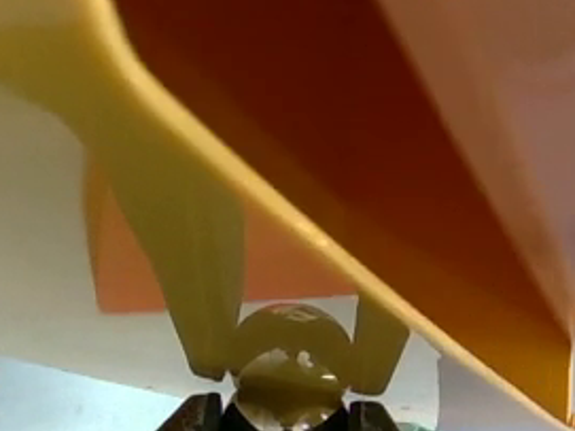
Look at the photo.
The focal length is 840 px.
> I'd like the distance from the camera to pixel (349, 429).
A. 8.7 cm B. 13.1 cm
B. 13.1 cm
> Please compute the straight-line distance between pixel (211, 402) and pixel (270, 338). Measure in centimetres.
1.8 cm.
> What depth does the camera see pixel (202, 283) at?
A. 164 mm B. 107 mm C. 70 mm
B. 107 mm
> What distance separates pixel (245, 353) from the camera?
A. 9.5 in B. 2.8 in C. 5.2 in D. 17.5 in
C. 5.2 in
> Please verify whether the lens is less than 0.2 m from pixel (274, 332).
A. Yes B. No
A. Yes
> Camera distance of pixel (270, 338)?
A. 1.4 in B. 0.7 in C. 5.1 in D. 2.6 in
C. 5.1 in
